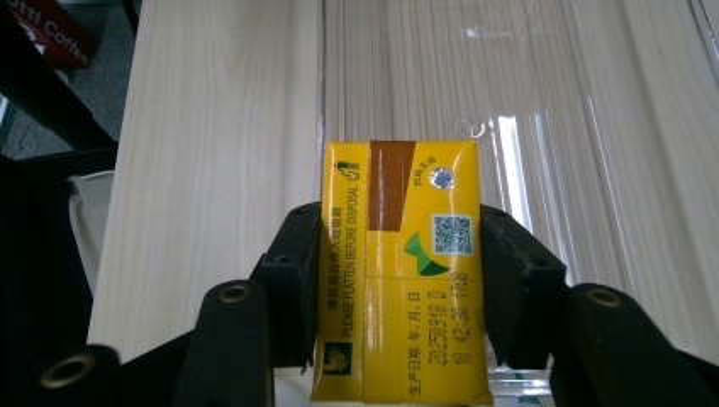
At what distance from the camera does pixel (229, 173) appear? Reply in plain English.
Around 220 millimeters.

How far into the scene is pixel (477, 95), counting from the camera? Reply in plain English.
Roughly 228 millimeters from the viewpoint.

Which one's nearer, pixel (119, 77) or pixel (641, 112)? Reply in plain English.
Pixel (641, 112), I think.

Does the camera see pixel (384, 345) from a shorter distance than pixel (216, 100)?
Yes.

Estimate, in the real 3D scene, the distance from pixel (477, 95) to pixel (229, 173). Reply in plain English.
My estimate is 159 millimeters.

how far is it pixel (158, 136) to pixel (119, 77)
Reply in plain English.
Just about 1026 millimeters.

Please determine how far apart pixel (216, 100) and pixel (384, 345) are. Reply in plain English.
Just about 214 millimeters.

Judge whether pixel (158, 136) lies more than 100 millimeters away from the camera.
Yes.

